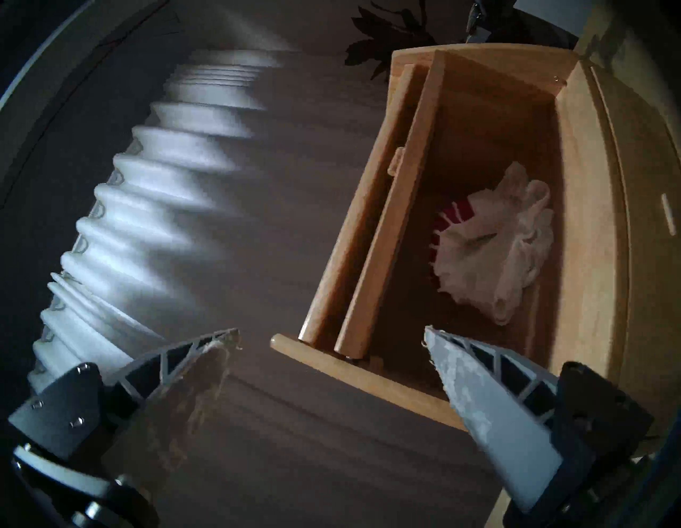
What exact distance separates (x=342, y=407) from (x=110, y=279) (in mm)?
1293

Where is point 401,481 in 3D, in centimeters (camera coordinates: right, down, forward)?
(22.8, 77.1, 80.4)

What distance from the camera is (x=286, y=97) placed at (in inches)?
53.96

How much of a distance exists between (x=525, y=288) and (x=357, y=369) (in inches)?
7.86

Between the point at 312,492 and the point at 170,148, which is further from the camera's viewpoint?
the point at 170,148

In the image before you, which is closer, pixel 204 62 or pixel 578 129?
pixel 578 129

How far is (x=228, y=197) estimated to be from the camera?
1253mm

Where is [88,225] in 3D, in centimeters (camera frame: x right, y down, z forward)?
(-147.3, -21.9, 129.5)

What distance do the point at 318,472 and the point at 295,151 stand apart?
1383 mm

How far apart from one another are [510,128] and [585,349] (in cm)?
32.8

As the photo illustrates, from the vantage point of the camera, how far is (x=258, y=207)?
1208mm

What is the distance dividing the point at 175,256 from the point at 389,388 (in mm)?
1308

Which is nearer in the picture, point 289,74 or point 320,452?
point 320,452

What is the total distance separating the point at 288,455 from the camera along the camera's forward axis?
0.853 metres

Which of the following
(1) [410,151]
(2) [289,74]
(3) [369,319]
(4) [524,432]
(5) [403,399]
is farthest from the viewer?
(2) [289,74]

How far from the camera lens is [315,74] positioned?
1.432 m

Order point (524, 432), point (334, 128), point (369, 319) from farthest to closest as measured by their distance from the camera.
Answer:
point (334, 128)
point (369, 319)
point (524, 432)

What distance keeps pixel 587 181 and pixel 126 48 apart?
3.035 m

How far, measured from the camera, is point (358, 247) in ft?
0.788

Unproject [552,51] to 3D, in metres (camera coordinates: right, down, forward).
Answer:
(0.243, -0.237, 0.211)

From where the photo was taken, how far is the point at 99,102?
5.393 ft

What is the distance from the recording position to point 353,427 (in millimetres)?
884

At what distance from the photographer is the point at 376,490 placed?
2.617 ft
